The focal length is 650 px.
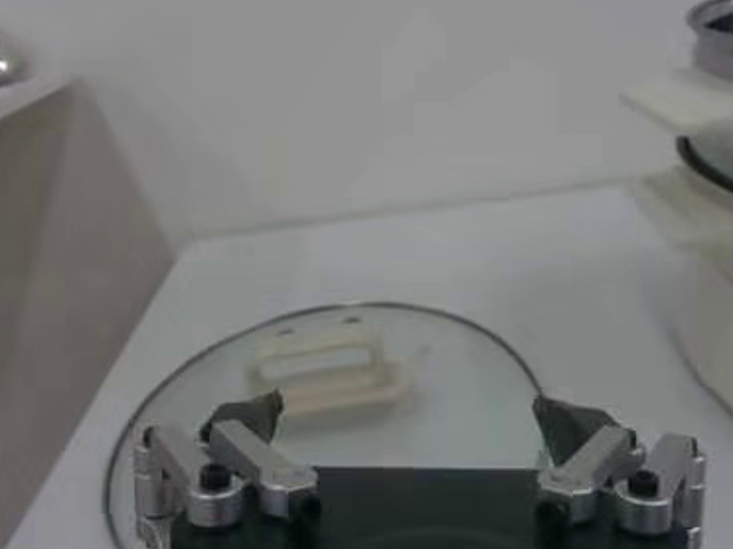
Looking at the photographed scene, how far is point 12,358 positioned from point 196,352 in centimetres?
41.7

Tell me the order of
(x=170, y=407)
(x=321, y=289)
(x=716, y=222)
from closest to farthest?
(x=716, y=222), (x=170, y=407), (x=321, y=289)

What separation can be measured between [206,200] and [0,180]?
0.730ft

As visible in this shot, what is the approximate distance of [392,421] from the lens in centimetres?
42.4

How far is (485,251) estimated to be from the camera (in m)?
0.606

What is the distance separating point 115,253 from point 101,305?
74 mm

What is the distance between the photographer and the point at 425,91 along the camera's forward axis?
25.78 inches

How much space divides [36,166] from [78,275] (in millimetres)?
133

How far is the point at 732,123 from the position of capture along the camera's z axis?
28.0 cm

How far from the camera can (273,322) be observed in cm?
54.6

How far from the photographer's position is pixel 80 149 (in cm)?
69.1

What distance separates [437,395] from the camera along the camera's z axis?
43.9cm

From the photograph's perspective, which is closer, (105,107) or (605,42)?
(605,42)

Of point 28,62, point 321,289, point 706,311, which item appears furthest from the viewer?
point 28,62

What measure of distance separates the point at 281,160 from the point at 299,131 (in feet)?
0.126

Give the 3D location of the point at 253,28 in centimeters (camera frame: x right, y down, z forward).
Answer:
(-11.0, -24.1, 63.0)

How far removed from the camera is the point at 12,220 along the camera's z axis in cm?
73.1

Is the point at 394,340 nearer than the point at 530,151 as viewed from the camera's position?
Yes

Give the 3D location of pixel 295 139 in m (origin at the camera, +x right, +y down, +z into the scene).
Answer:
(-0.074, -0.142, 0.681)

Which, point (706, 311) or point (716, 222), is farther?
point (706, 311)

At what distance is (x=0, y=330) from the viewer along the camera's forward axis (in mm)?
801

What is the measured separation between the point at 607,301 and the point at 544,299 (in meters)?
0.049

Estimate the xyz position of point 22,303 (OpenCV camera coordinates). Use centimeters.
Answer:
(-40.8, 3.3, 78.2)
